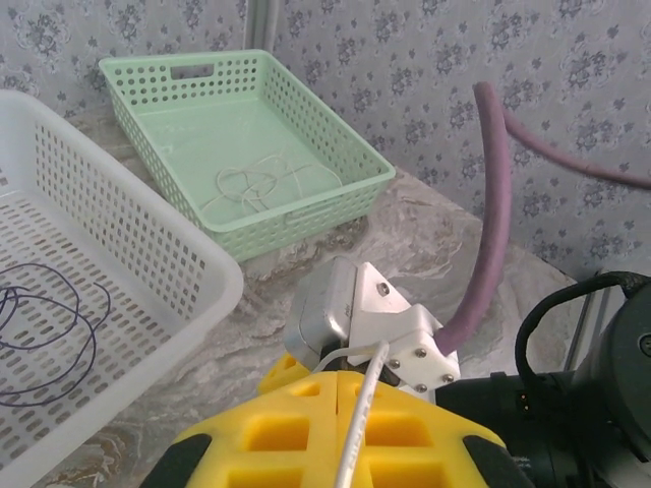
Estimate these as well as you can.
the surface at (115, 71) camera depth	0.525 metres
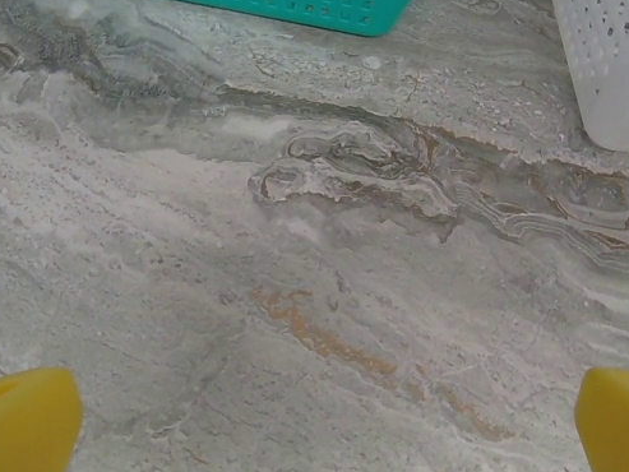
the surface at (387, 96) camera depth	0.278 metres
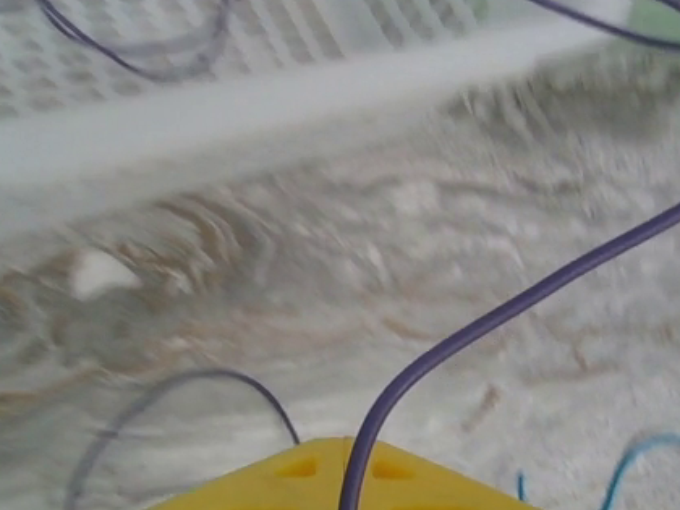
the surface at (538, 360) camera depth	0.259 metres
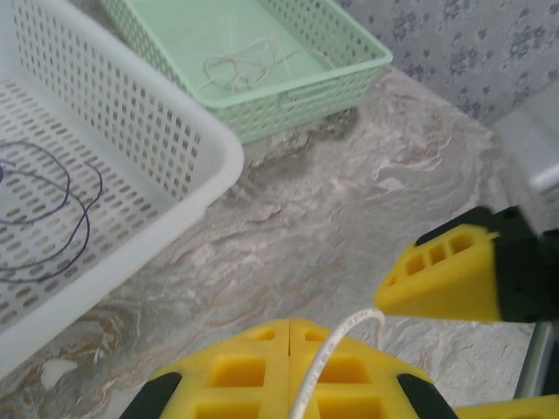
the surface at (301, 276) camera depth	0.317 metres
